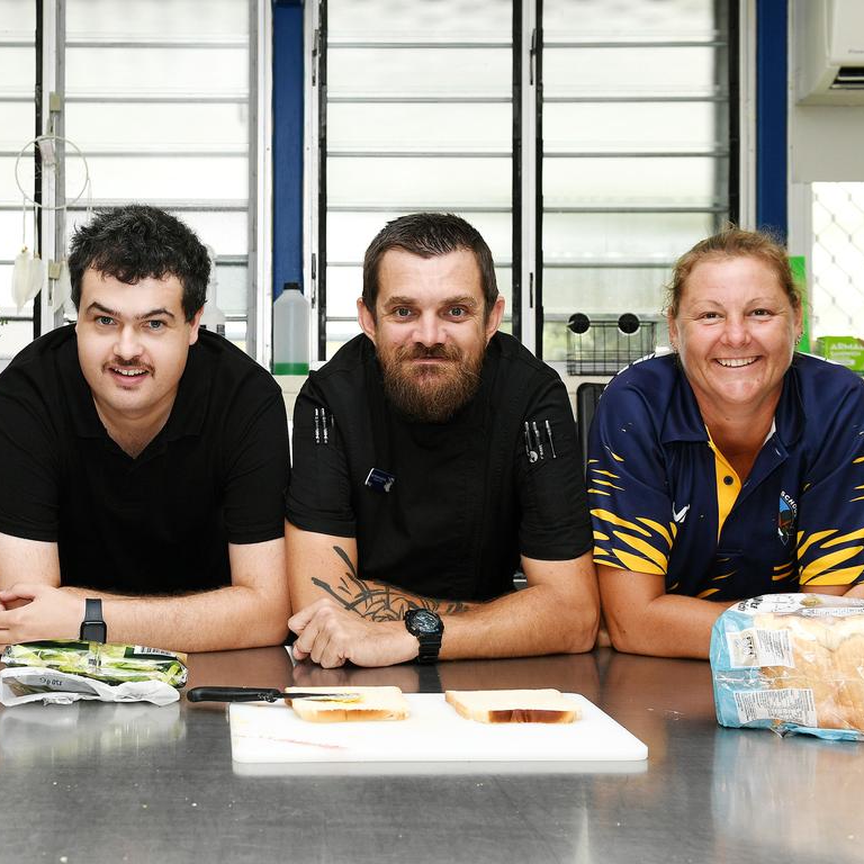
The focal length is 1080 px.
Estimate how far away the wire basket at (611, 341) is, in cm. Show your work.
Endpoints: (565, 344), (656, 344)
True size ≈ 34.2 cm
Apparent size = 656 - 565 = 91 px
Distance from the camera = focal length × true size / apparent size = 1080 × 34.2 / 91 = 405.9 cm
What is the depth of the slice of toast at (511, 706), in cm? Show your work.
Endpoints: (451, 706), (577, 706)
True size ≈ 12.6 cm
Apparent size = 577 - 451 = 126 px
Distance from the camera = focal length × true size / apparent size = 1080 × 12.6 / 126 = 108.0 cm
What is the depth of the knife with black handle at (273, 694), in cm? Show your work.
Endpoints: (185, 694), (359, 694)
True size ≈ 18.9 cm
Apparent size = 359 - 185 = 174 px
Distance from the camera = focal length × true size / apparent size = 1080 × 18.9 / 174 = 117.3 cm
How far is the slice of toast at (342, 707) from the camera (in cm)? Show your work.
Endpoints: (289, 704), (408, 704)
True size ≈ 11.9 cm
Apparent size = 408 - 289 = 119 px
Distance from the camera = focal length × true size / apparent size = 1080 × 11.9 / 119 = 108.0 cm
